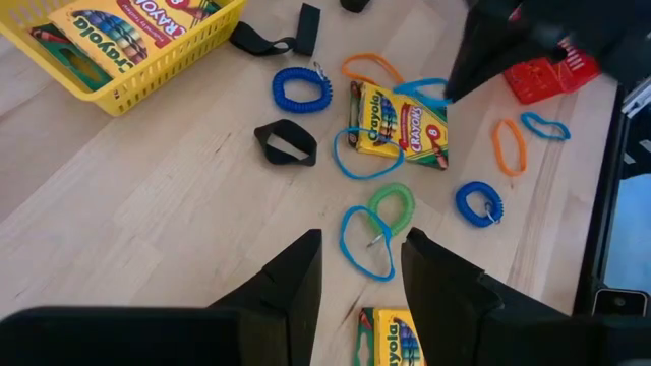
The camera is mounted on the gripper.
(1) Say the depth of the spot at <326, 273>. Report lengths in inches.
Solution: 10.5 in
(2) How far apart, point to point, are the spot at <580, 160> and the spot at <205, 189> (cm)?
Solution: 44.4 cm
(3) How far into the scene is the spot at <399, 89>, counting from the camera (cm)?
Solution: 33.8 cm
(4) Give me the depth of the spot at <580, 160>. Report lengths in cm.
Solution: 41.2 cm
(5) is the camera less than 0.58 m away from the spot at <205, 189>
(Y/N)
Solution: Y
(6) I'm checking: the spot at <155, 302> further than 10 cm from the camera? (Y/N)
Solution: Y
